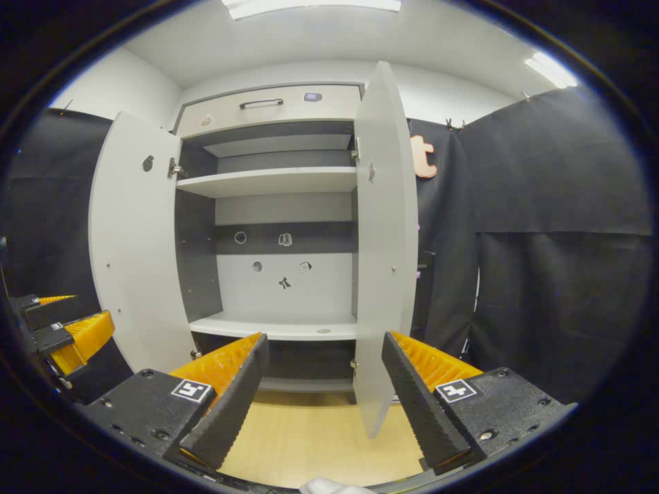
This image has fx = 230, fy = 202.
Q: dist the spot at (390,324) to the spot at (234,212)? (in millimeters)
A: 713 millimetres
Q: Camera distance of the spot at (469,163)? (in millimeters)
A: 977 millimetres
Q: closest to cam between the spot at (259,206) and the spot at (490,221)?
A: the spot at (259,206)
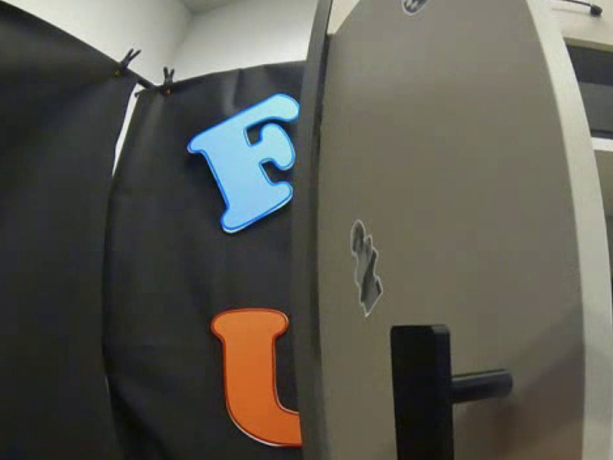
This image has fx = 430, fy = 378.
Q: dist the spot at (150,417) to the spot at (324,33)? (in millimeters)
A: 795 millimetres
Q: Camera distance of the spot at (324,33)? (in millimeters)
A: 386 millimetres
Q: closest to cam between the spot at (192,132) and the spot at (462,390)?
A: the spot at (462,390)
